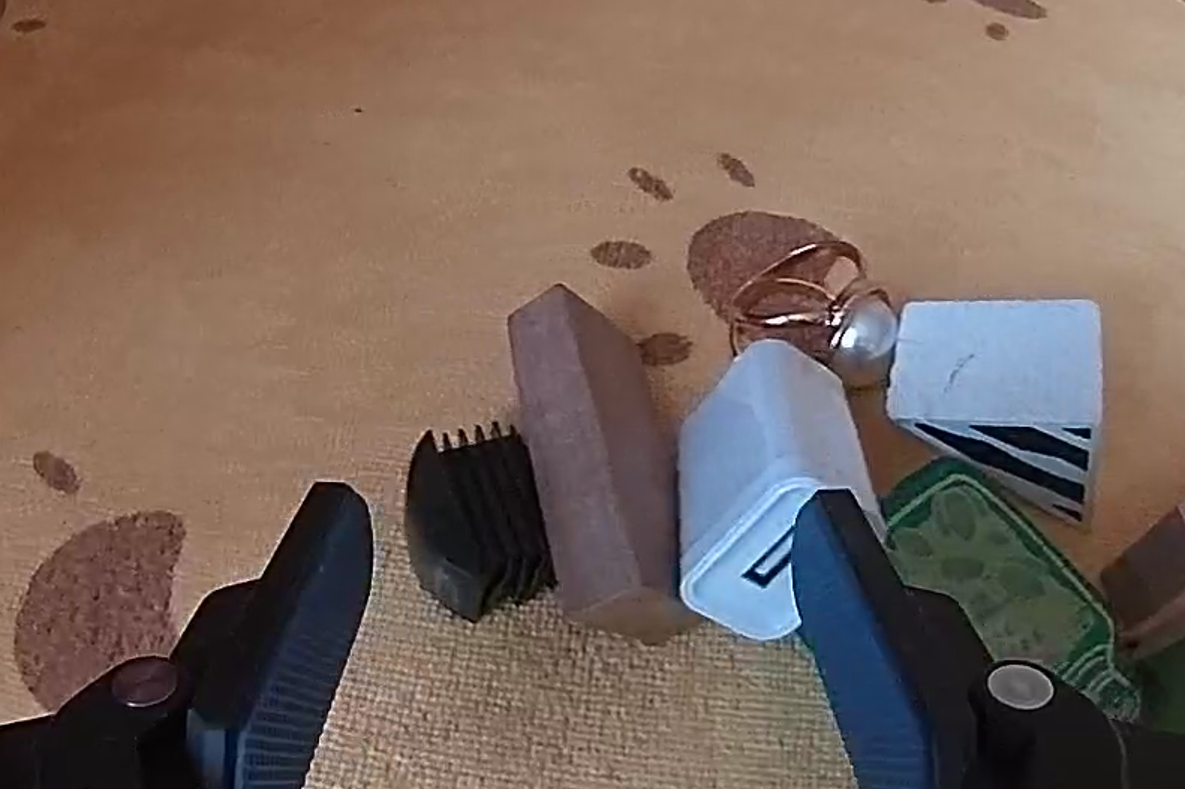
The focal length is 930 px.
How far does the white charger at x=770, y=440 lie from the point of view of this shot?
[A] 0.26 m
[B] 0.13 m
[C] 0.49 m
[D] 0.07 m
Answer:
B
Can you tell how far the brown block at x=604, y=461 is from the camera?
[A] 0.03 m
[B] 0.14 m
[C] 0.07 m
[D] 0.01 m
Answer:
B
